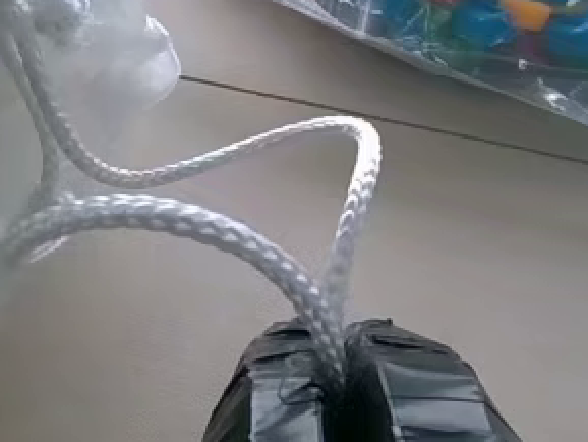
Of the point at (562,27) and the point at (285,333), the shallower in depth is the point at (285,333).
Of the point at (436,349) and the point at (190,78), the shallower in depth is the point at (436,349).
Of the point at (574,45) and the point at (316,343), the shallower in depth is the point at (316,343).
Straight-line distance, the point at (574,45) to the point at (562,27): 0.004 m.
